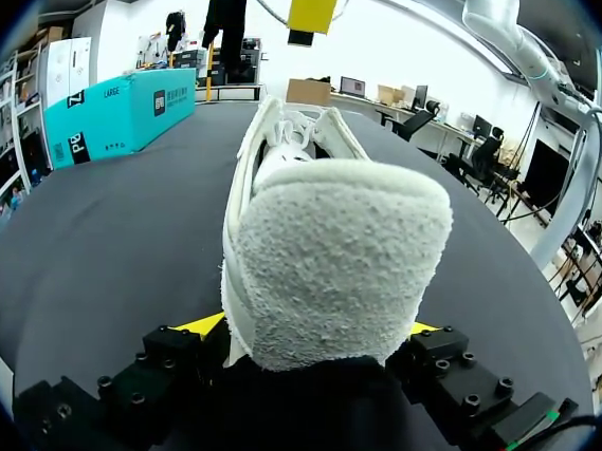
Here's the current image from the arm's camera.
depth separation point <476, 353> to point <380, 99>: 2.5 m.
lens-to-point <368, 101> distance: 2.4 m.
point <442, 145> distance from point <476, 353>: 4.3 m.
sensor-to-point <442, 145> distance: 3.3 m.
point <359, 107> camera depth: 2.7 m.
